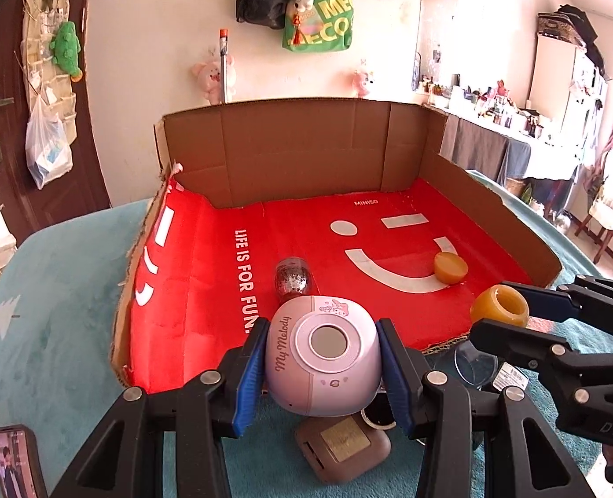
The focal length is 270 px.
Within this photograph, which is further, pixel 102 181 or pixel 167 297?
pixel 102 181

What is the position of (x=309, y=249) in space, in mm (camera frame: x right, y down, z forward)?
(3, 0, 284)

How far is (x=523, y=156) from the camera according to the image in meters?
0.972

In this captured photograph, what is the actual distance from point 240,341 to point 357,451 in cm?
11.7

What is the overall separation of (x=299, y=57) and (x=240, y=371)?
1.392 metres

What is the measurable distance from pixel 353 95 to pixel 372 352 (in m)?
1.462

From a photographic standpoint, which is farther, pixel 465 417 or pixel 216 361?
pixel 216 361

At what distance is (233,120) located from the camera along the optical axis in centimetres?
28.2

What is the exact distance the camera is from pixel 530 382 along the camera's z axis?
0.154 metres

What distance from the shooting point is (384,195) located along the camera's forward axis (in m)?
0.383

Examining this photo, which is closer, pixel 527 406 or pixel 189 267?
pixel 527 406

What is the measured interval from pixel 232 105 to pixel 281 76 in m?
1.083

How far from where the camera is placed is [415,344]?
192 millimetres

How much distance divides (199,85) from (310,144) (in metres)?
1.043

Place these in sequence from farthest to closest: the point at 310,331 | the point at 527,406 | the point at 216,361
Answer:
the point at 216,361 → the point at 310,331 → the point at 527,406

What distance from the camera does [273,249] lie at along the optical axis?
285mm

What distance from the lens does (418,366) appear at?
81 mm

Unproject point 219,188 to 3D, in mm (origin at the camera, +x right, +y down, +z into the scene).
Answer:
(-112, -77, 330)

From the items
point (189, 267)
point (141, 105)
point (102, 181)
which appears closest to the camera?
point (189, 267)

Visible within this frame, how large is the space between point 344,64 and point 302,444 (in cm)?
149.4

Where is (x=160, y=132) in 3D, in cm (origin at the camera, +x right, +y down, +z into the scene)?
(-16.3, -12.9, 25.0)

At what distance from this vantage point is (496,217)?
0.252 metres

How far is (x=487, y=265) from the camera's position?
0.844 feet
